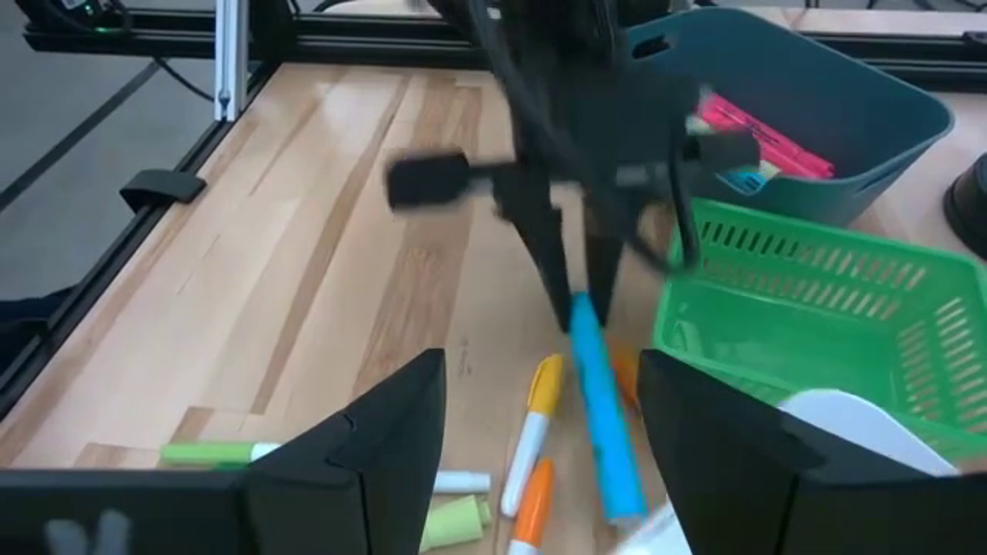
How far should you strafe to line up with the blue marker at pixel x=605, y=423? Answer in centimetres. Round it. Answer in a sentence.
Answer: Compared with the fingertips, the blue marker at pixel x=605, y=423 sits off to the side by 4 cm to the right.
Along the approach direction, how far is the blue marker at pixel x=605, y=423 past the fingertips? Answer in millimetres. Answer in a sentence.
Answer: The gripper's remaining advance to be level with the blue marker at pixel x=605, y=423 is 89 mm.
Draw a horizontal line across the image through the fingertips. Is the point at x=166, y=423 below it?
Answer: Yes.
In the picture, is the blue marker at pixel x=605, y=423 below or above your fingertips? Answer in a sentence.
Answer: The blue marker at pixel x=605, y=423 appears below the fingertips in the picture.
